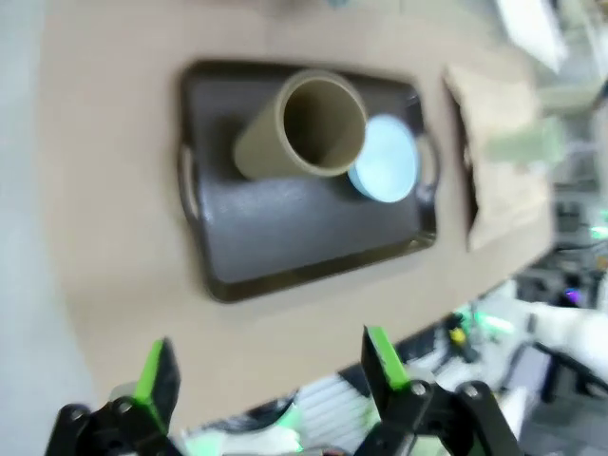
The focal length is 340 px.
**What depth does the camera see the tray at (284, 237) at?**
444 mm

**I'd like the distance from the camera to pixel (130, 305).**
359 mm

**Let me check the distance from pixel (212, 148) to pixel (514, 199).**
689 mm

